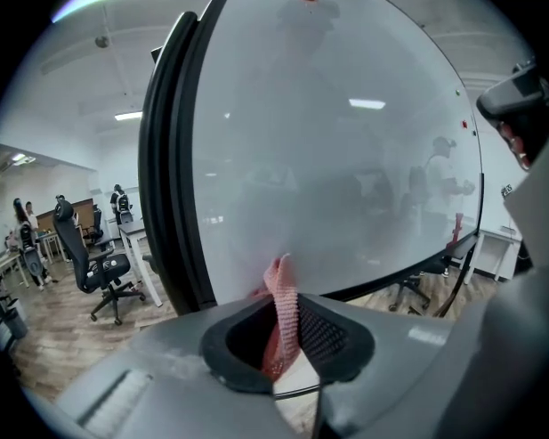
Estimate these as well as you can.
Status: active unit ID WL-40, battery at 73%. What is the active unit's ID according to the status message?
The active unit's ID is WL-40.

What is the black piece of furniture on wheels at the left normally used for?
It is normally used for sitting on, for example while working at a desk.

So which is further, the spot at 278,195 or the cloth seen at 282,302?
the spot at 278,195

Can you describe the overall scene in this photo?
A gripper holds a piece of pink fabric up close to a large, glossy white board. Behind it is a bright office-like room with a wood-look floor, office chairs, white tables and a few people in the background.

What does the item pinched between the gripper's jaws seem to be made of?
Soft woven fabric

